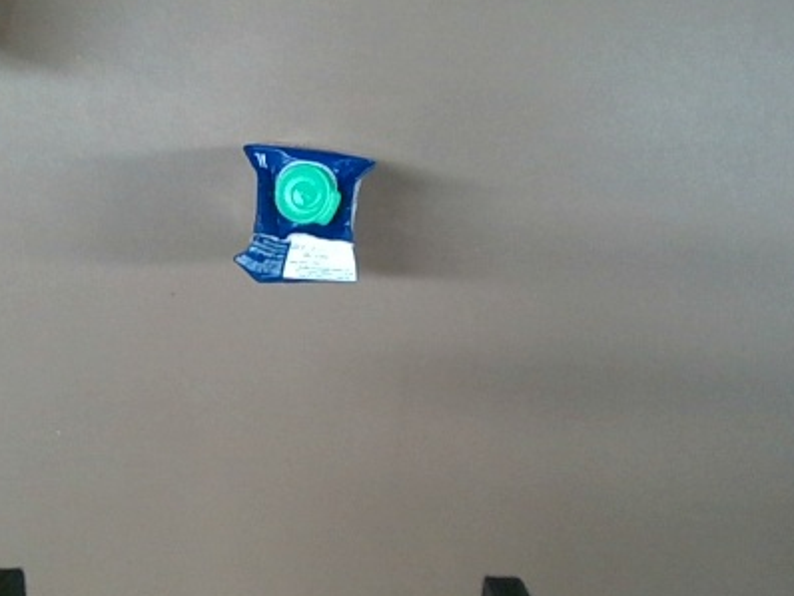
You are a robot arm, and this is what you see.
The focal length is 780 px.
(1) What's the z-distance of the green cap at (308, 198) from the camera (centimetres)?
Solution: roughly 40.5 centimetres
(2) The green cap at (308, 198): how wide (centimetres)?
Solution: roughly 3.2 centimetres
